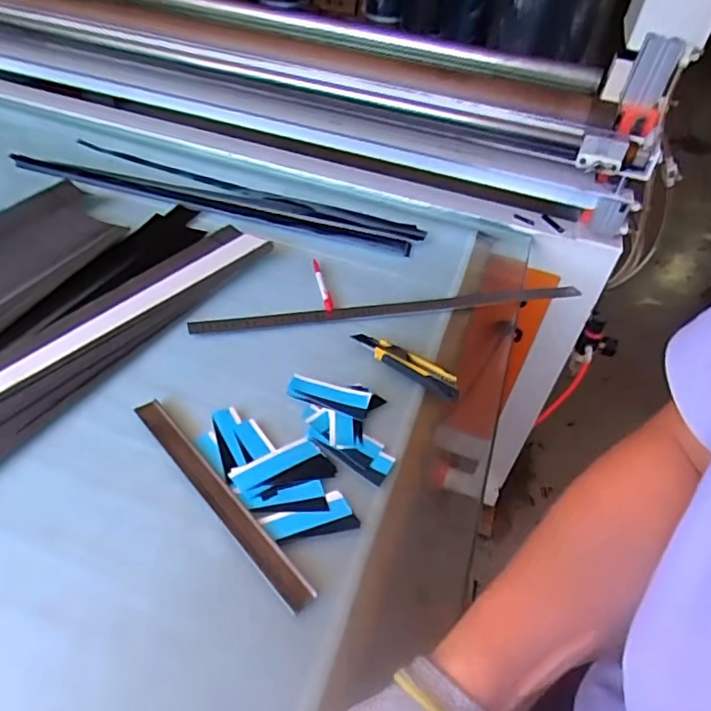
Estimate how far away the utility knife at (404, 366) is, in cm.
74.6
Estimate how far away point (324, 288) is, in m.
0.87
